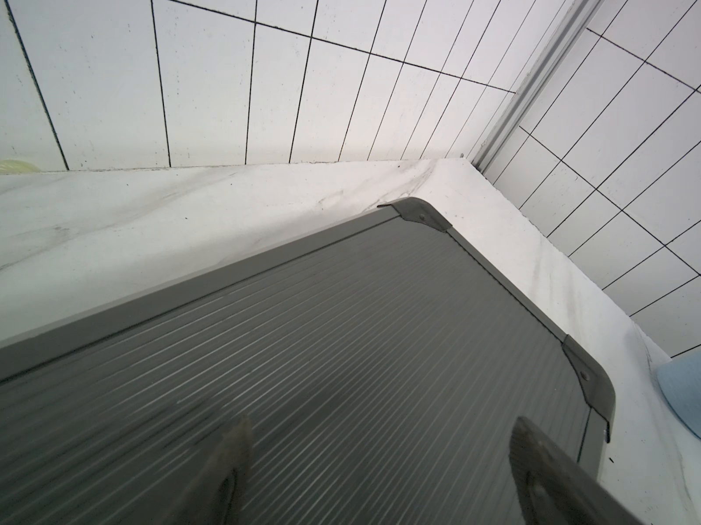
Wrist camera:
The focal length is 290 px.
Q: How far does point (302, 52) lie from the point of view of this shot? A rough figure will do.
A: About 0.31 meters
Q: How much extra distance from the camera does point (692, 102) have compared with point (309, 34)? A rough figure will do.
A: About 0.09 meters
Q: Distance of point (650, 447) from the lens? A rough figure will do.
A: About 0.29 meters
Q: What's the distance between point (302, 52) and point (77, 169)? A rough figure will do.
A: About 0.23 meters
